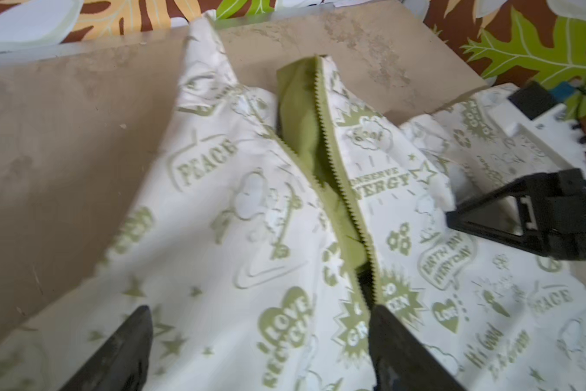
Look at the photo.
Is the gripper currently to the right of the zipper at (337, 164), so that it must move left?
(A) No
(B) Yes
(A)
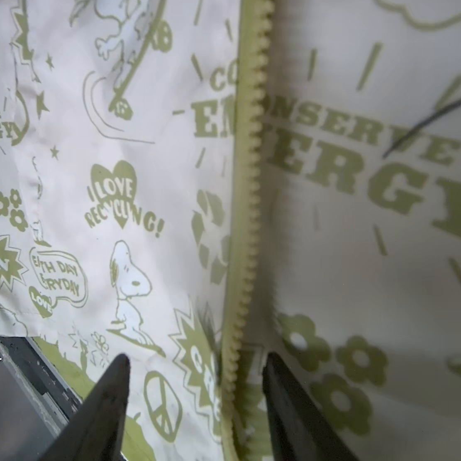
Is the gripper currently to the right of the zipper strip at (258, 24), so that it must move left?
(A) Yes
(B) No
(B)
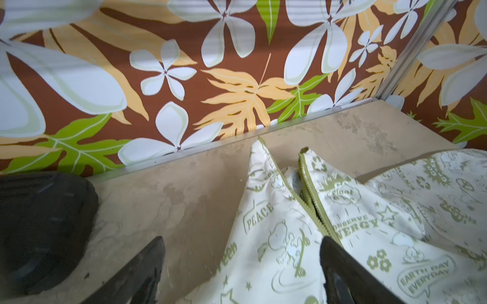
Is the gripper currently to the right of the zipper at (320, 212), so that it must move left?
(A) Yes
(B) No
(B)
